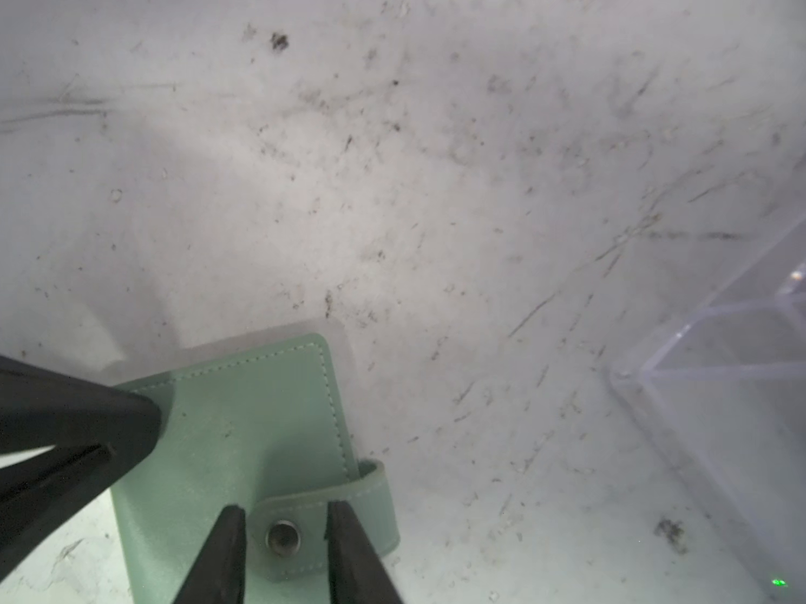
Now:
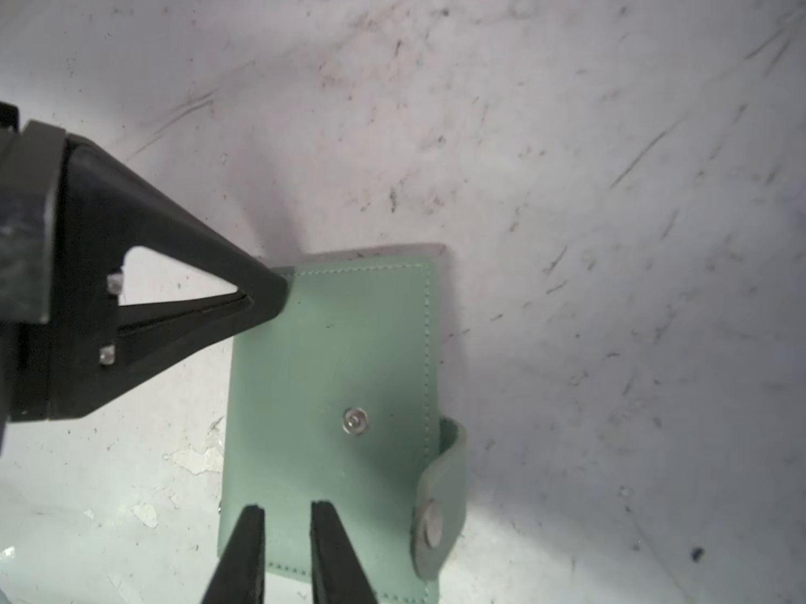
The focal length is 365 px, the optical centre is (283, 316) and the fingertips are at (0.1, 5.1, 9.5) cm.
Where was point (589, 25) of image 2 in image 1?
[507, 191]
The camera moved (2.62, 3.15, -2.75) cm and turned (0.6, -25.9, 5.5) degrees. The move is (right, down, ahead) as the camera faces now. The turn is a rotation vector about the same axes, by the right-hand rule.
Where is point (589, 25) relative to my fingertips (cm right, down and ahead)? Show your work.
Same point in image 1: (507, 191)
Lens distortion: small
Without the rotation = (507, 191) rotated by (-0.6, 25.9, -5.5) degrees = (825, 83)
Shift in x = 825 - 589 = 236 px
Pixels from centre = 825 - 283 = 542 px
Depth = (focal length · move right - pixels from centre · move ahead) / shift = (365 · 2.62 - 542 · (-2.75)) / 236 = (956.3 - (-1490.5)) / 236 = 2446.8 / 236 = 10.4 cm
Right of the camera ≈ 8.8 cm
Down from the camera ≈ -7.8 cm
From the fingertips = (right, down, depth) - fingertips = (8.8, -7.8, 10.4) - (0.1, 5.1, 9.5) = (8.7, -12.9, 0.9) cm
Between the fingers? no
